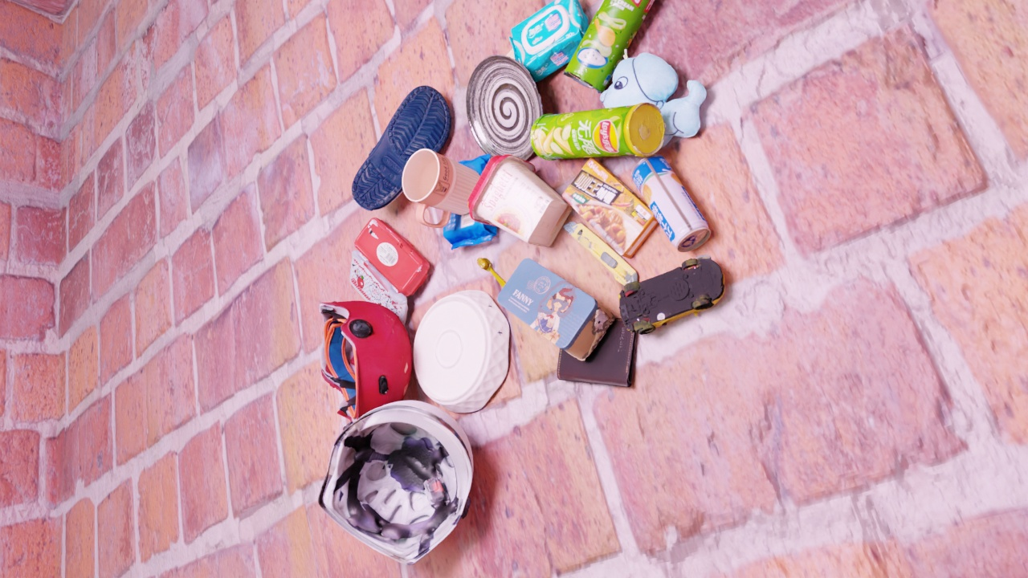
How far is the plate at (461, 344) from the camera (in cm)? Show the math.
Edge pixels: (462, 290), (462, 413)
Actual size parallel to the image plane ≈ 20.5 cm
Apparent size = 413 − 290 = 123 px
Focal length ≈ 740 px
Distance from the camera = focal length × actual size ÷ apparent size = 740 × 20.5 ÷ 123 = 123.3 cm
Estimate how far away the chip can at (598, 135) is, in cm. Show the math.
Edge pixels: (529, 134), (665, 131)
Actual size parallel to the image plane ≈ 19.6 cm
Apparent size = √((665 − 529)² + (134 − 131)²) = 136 px
Distance from the camera = focal length × actual size ÷ apparent size = 740 × 19.6 ÷ 136 = 106.6 cm
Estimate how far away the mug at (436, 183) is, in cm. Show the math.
Edge pixels: (401, 178), (469, 210)
Actual size parallel to the image plane ≈ 12.0 cm
Apparent size = √((469 − 401)² + (210 − 178)²) = 75 px
Distance from the camera = focal length × actual size ÷ apparent size = 740 × 12.0 ÷ 75 = 118.4 cm
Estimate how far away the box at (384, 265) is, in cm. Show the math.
Edge pixels: (355, 240), (423, 283)
Actual size parallel to the image plane ≈ 15.1 cm
Apparent size = √((423 − 355)² + (283 − 240)²) = 80 px
Distance from the camera = focal length × actual size ÷ apparent size = 740 × 15.1 ÷ 80 = 139.7 cm
